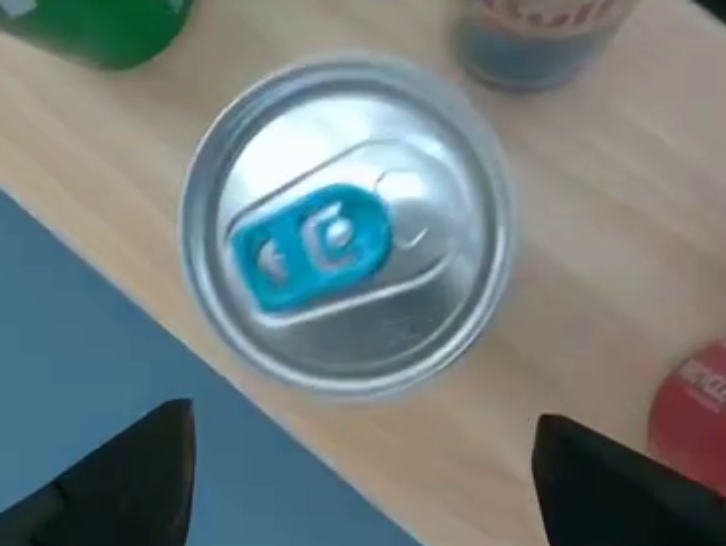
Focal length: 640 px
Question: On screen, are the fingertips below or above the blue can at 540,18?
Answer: below

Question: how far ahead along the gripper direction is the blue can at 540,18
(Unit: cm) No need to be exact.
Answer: 5 cm

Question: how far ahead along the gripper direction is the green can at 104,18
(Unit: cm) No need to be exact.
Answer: 11 cm

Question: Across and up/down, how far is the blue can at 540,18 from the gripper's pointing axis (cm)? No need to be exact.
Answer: 4 cm right, 7 cm up

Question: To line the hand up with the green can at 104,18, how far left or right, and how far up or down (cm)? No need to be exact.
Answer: 7 cm left, 8 cm up

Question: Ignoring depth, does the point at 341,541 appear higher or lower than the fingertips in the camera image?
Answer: lower

